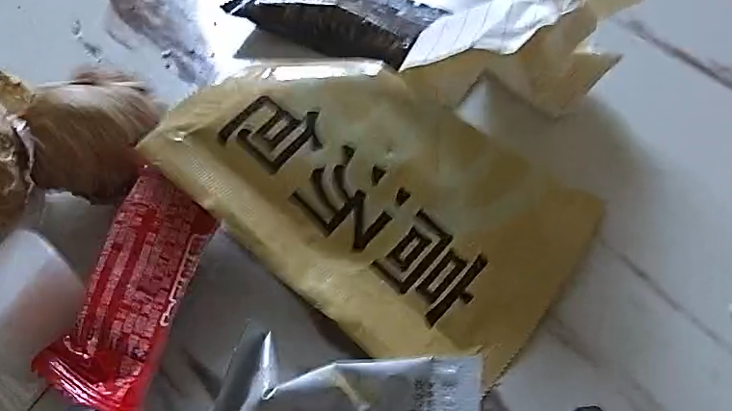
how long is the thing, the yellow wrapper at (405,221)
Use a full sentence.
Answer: The estimate for the length of the yellow wrapper at (405,221) is 4.1 inches.
